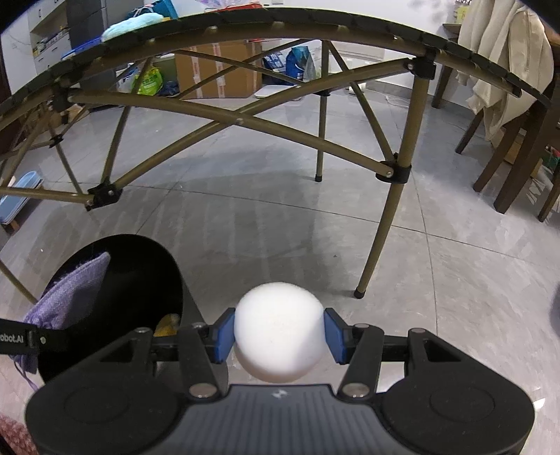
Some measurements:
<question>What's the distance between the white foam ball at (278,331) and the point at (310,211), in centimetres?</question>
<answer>62.2 cm</answer>
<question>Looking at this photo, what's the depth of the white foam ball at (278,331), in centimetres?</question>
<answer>12.6 cm</answer>
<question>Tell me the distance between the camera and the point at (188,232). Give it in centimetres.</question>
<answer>67.1 cm</answer>
